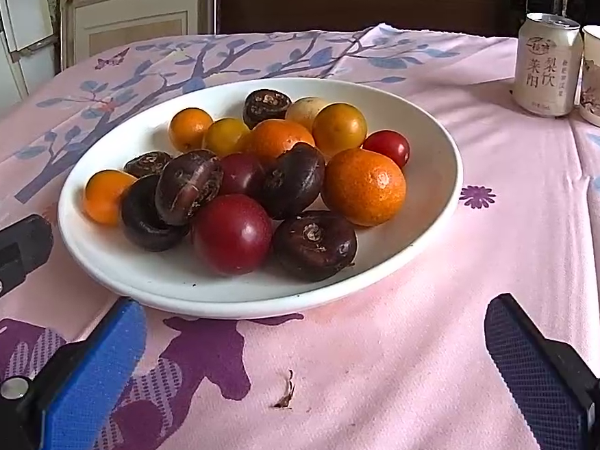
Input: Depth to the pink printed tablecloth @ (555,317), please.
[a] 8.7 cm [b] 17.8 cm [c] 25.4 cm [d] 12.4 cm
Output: b
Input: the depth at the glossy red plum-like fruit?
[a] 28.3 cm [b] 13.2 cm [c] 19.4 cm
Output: c
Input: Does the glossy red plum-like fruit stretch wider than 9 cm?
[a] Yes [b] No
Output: b
